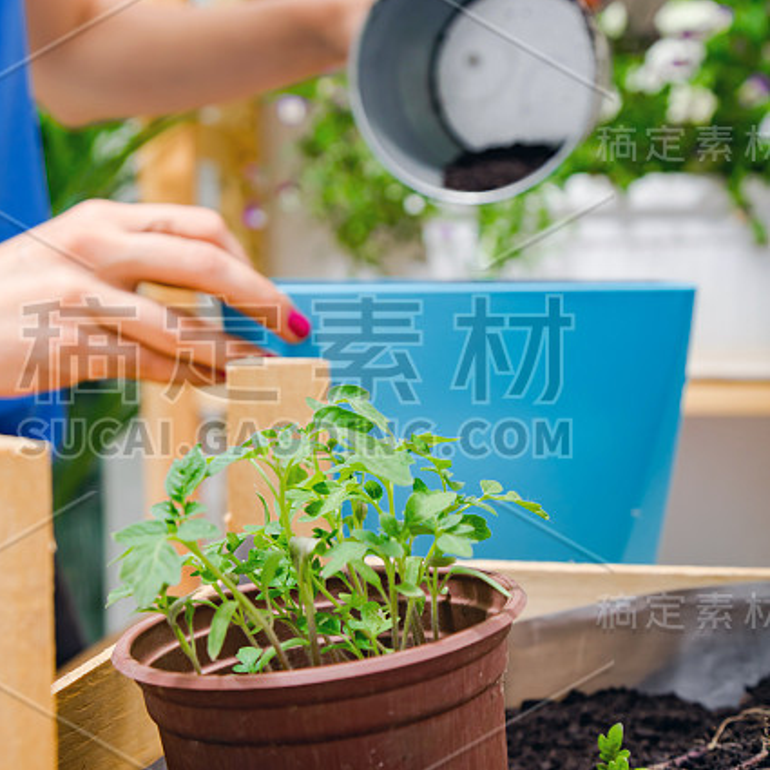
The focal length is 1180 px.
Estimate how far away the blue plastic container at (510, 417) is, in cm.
55.5
